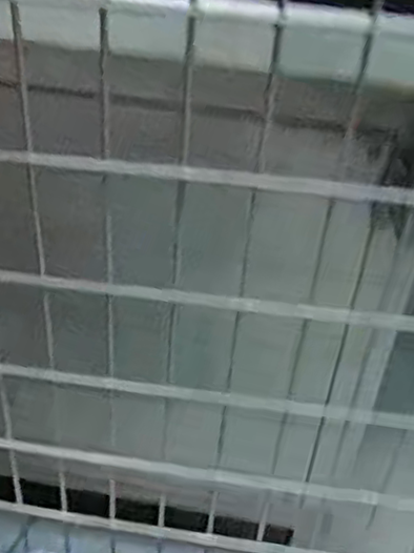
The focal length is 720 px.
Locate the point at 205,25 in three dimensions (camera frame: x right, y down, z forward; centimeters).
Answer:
(-0.1, -15.6, 47.4)

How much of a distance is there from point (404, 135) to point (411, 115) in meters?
0.028

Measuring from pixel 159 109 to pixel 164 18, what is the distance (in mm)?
207

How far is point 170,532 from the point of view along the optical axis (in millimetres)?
707

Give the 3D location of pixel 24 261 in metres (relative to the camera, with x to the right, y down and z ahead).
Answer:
(-0.136, -0.011, 0.542)

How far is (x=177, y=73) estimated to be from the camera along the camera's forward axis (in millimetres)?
596

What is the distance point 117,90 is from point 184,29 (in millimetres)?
218

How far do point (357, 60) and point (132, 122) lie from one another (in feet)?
0.854

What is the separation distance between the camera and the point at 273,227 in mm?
684

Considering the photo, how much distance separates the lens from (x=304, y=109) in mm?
613

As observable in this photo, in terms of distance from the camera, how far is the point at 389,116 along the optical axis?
0.577 meters

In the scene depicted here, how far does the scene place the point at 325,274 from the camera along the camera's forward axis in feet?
2.313

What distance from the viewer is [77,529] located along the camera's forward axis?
1.014 m

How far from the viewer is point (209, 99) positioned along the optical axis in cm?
62.9

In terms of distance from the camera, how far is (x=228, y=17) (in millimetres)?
466

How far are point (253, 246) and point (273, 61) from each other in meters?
0.254

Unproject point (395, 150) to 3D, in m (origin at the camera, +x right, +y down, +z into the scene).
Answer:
(0.153, -0.101, 0.610)
